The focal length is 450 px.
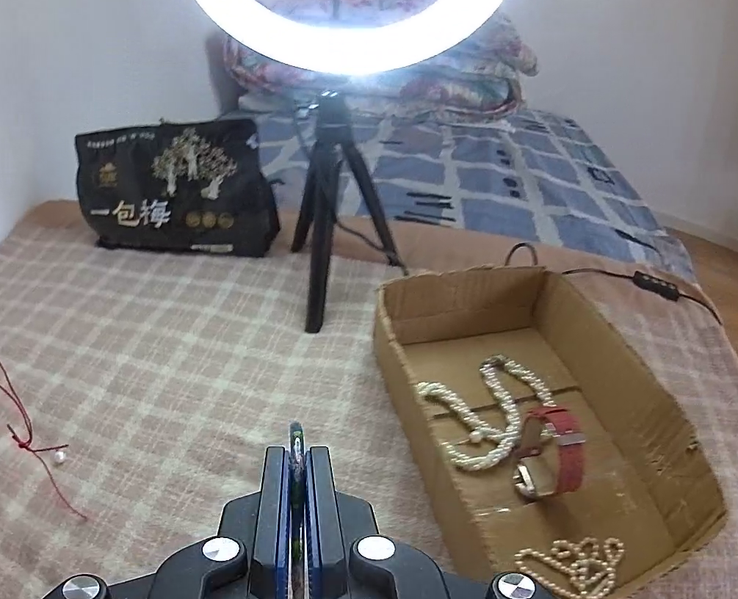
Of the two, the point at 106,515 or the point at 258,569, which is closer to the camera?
the point at 258,569

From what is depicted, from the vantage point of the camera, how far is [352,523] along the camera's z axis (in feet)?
0.285

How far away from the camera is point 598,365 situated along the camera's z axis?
32.4cm

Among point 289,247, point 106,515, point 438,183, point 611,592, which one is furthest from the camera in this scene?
point 438,183

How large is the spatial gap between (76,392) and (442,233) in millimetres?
424

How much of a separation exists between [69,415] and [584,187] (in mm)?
890

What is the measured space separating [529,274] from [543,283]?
18 millimetres

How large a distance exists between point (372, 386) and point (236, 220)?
23.3 cm

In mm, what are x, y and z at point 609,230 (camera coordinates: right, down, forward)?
(377, -112, 627)

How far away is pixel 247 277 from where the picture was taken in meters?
0.442

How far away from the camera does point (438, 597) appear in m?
0.063

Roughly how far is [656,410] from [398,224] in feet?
1.194

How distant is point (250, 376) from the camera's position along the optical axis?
13.22 inches

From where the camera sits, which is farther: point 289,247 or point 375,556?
point 289,247

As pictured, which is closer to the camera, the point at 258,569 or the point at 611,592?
the point at 258,569

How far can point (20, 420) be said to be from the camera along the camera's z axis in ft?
0.890

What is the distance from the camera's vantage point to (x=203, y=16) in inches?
35.61

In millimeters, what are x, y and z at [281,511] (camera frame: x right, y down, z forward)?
(-18, 45, 88)

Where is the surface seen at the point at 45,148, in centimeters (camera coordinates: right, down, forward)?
(-49.1, -25.5, 54.9)

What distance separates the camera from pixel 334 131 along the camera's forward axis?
0.357 m

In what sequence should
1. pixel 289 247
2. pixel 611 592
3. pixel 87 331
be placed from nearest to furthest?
pixel 611 592 → pixel 87 331 → pixel 289 247

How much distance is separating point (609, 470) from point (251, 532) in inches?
11.27

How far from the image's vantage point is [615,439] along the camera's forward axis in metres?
0.296
